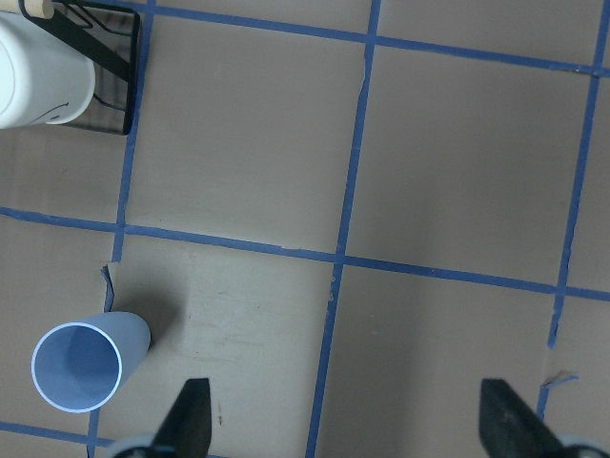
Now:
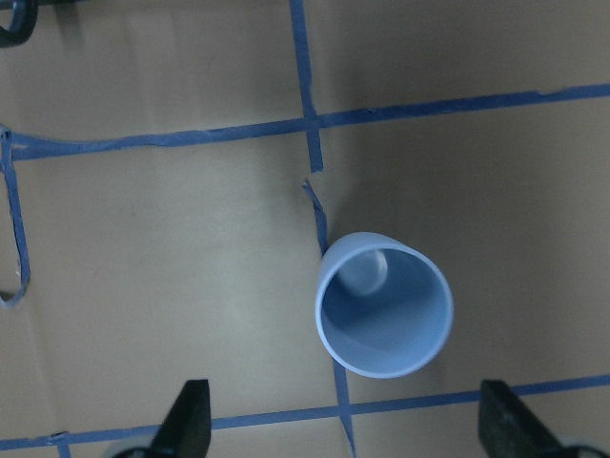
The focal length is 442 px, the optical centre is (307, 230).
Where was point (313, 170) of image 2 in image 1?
[113, 260]
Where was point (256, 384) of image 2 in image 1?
[32, 407]
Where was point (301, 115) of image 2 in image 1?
[114, 222]
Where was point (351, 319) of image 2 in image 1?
[99, 374]
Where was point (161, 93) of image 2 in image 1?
[25, 184]
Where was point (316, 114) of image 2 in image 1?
[125, 224]
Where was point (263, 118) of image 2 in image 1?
[88, 217]
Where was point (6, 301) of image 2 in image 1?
out of view
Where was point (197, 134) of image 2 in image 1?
[41, 216]
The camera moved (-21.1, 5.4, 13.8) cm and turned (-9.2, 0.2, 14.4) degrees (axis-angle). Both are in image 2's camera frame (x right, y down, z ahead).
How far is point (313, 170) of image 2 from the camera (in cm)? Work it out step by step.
Match in image 1: (113, 260)
Lens distortion: small
Corrected for the turn = (113, 260) rotated by (9.2, -0.2, -14.4) degrees = (117, 237)
Parallax in x = 117 - 313 = -196 px
Pixels from centre = 117 - 307 = -190 px
Depth = (focal length * move right - pixels from centre * move ahead) / parallax = (442 * (-21.1) - (-190) * 13.8) / (-196) = (-9326.2 - (-2622)) / (-196) = -6704.2 / (-196) = 34.2 cm
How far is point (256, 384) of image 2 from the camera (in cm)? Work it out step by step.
Match in image 1: (32, 407)
Lens distortion: small
Corrected for the turn = (32, 407) rotated by (9.2, -0.2, -14.4) degrees = (87, 388)
Parallax in x = 87 - 256 = -169 px
Pixels from centre = 87 - 307 = -220 px
Depth = (focal length * move right - pixels from centre * move ahead) / parallax = (442 * (-21.1) - (-220) * 13.8) / (-169) = (-9326.2 - (-3036)) / (-169) = -6290.2 / (-169) = 37.2 cm
